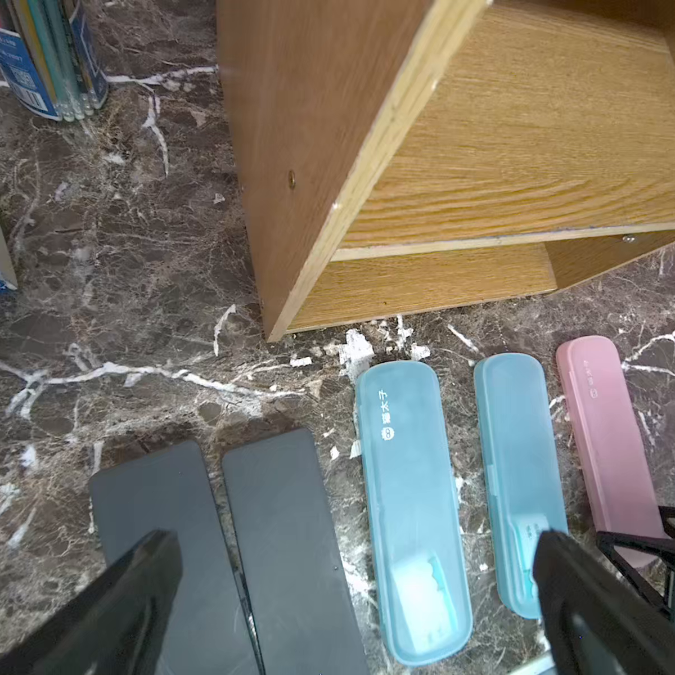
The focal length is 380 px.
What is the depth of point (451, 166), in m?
0.191
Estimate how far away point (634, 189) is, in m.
0.236
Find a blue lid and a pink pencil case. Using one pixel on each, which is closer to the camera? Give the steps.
Blue lid: pixel (426, 612), depth ≈ 29.4 cm
Pink pencil case: pixel (587, 357), depth ≈ 40.9 cm
Depths: 29.4 < 40.9
Answer: blue lid
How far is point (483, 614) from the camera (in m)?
0.330
